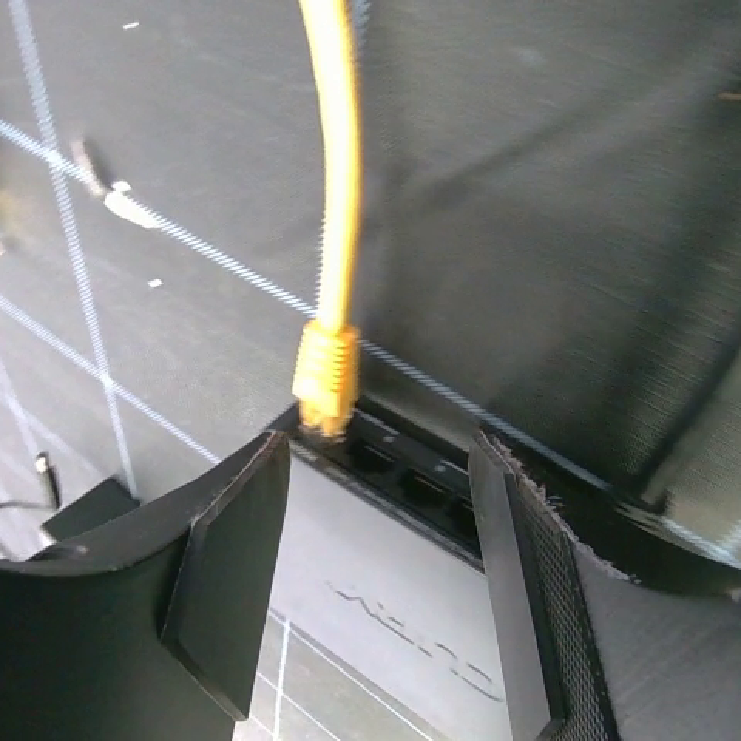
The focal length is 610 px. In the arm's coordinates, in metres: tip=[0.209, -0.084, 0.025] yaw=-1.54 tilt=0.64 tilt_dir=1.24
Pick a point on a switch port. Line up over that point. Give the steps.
Switch port: at (323, 439)
Where the gripper would land: (411, 410)
Error right in the picture ≈ -0.015 m
Error up in the picture ≈ -0.005 m
Picture right, in the arm's axes = (cos(yaw), sin(yaw)) = (cos(-1.54), sin(-1.54)) = (0.031, -1.000)
Picture up, in the arm's axes = (-sin(yaw), cos(yaw)) = (1.000, 0.031)
Move = error right × picture right + error up × picture up = -0.015 × (0.031, -1.000) + (-0.005) × (1.000, 0.031) = (-0.005, 0.015) m
Goal = tip + move = (0.209, -0.084) + (-0.005, 0.015) = (0.204, -0.069) m
Length of the move = √((-0.005)² + 0.015²) = 0.016 m
Lined up before moving (within 0.02 m)? 0.016 < 0.02, so yes
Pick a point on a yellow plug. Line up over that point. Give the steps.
Yellow plug: at (323, 380)
Where the gripper would land: (411, 410)
Error right in the picture ≈ -0.013 m
Error up in the picture ≈ 0.016 m
Picture right, in the arm's axes = (cos(yaw), sin(yaw)) = (cos(-1.54), sin(-1.54)) = (0.031, -1.000)
Picture up, in the arm's axes = (-sin(yaw), cos(yaw)) = (1.000, 0.031)
Move = error right × picture right + error up × picture up = -0.013 × (0.031, -1.000) + 0.016 × (1.000, 0.031) = (0.016, 0.013) m
Goal = tip + move = (0.209, -0.084) + (0.016, 0.013) = (0.225, -0.071) m
Length of the move = √(0.016² + 0.013²) = 0.021 m
Lined up before moving (within 0.02 m)? 0.021 ≥ 0.02, so no
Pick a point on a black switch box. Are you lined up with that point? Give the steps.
Black switch box: at (389, 618)
Where the gripper would land: (411, 410)
Error right in the picture ≈ 0.010 m, after correcting for the viewing angle (in raw pixels, the point is left of the landing spot)
Error up in the picture ≈ -0.058 m
Picture right, in the arm's axes = (cos(yaw), sin(yaw)) = (cos(-1.54), sin(-1.54)) = (0.031, -1.000)
Picture up, in the arm's axes = (-sin(yaw), cos(yaw)) = (1.000, 0.031)
Move = error right × picture right + error up × picture up = 0.010 × (0.031, -1.000) + (-0.058) × (1.000, 0.031) = (-0.058, -0.012) m
Goal = tip + move = (0.209, -0.084) + (-0.058, -0.012) = (0.151, -0.096) m
Length of the move = √((-0.058)² + (-0.012)²) = 0.059 m
Lined up (within 0.02 m)? 0.059 ≥ 0.02, so no
